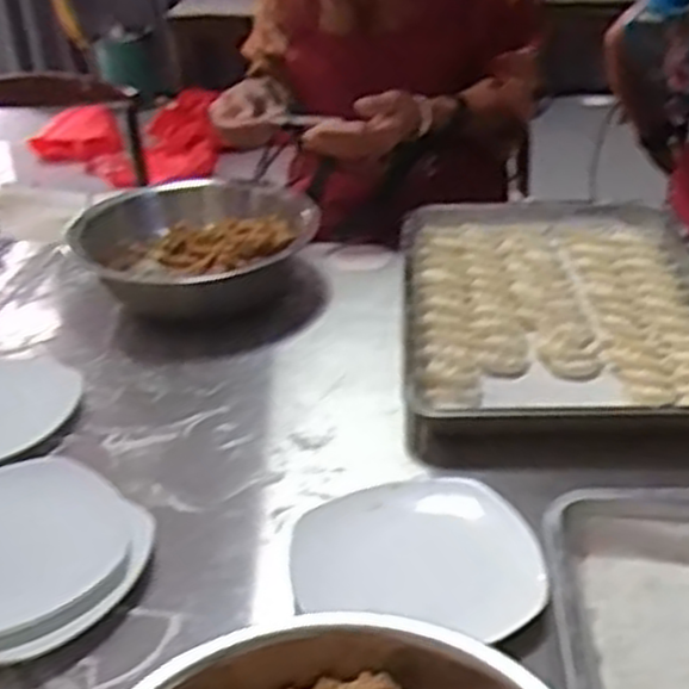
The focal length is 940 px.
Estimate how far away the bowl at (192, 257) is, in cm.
115.2
